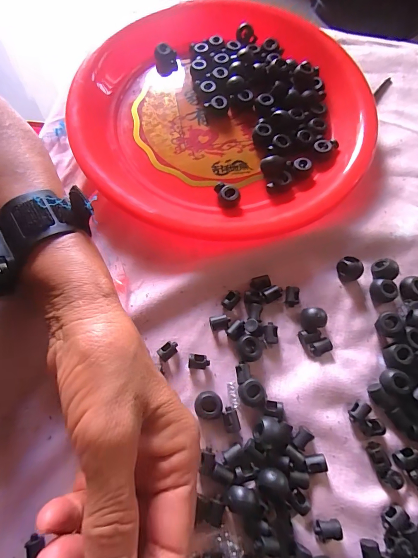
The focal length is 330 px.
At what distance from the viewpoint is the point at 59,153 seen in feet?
0.899

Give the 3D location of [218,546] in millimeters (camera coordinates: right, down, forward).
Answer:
(4, 155, 207)

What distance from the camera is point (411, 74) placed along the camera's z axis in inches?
12.66

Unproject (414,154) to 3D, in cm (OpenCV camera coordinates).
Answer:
(18.1, -11.3, 29.8)

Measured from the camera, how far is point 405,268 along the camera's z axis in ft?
0.869

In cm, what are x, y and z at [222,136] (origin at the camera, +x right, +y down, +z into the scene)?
(1.1, -13.1, 28.8)

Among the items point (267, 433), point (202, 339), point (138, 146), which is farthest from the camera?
point (138, 146)

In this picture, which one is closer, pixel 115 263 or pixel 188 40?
pixel 115 263

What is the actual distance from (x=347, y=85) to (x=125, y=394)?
0.317 metres

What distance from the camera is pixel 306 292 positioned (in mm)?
254

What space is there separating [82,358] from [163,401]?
0.149ft

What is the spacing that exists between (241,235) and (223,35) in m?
0.219

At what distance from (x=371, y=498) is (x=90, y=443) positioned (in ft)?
0.587

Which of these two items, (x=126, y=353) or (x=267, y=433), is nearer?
(x=126, y=353)

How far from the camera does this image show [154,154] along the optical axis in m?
0.279

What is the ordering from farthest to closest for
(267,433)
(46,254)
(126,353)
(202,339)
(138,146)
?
(138,146), (202,339), (267,433), (46,254), (126,353)

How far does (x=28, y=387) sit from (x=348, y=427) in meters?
0.213

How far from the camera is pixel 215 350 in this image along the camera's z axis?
24.0cm

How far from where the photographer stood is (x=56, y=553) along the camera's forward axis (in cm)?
14.7

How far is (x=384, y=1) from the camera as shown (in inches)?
44.14

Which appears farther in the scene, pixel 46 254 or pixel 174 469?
pixel 46 254

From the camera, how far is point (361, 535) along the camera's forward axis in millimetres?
215

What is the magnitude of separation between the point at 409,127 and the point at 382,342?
0.201m
